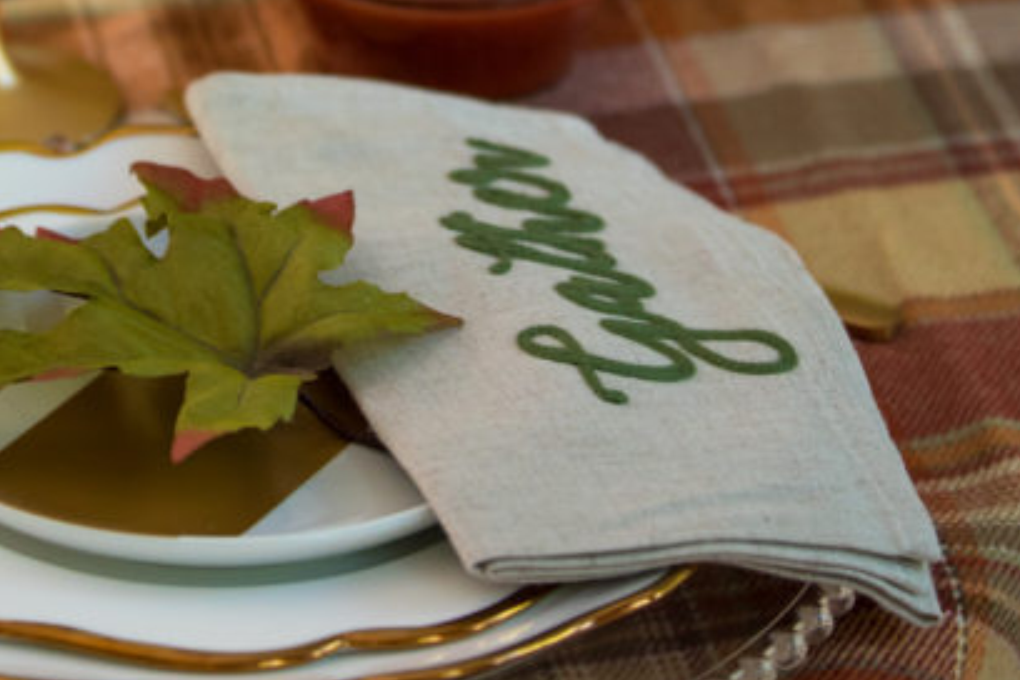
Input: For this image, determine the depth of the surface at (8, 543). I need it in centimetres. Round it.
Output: 102cm
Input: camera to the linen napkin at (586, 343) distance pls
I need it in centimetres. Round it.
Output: 106cm
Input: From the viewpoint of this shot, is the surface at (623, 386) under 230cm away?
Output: Yes
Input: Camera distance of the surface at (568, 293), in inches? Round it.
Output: 42in
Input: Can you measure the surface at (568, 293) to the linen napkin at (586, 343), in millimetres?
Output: 24mm
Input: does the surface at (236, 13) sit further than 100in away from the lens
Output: No
